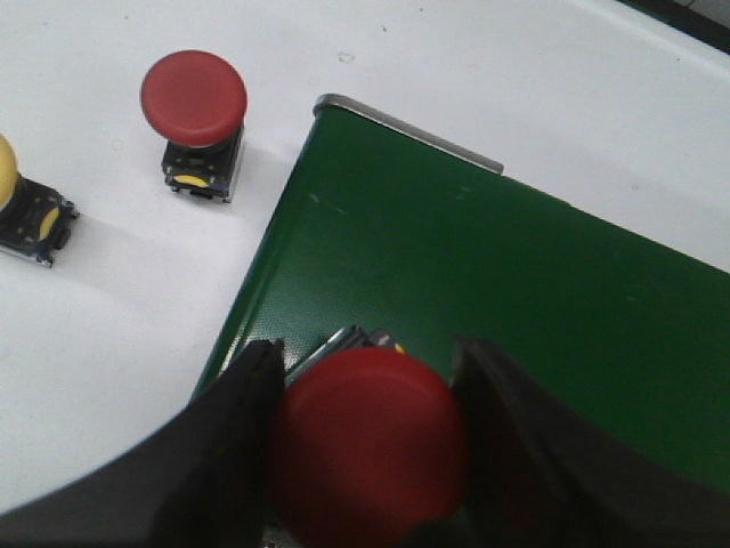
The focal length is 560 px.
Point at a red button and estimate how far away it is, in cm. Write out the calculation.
Position in the image: (371, 440)
Endpoints: (270, 436), (464, 436)
Size in the image = 464 - 270 = 194 px
True size ~ 3.6 cm
Depth = focal length * true size / size in the image = 560 * 3.6 / 194 = 10.4 cm
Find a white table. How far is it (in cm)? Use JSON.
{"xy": [103, 331], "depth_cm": 25.6}
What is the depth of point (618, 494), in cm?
6.7
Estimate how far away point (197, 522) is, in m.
0.072
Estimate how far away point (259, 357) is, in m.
0.109
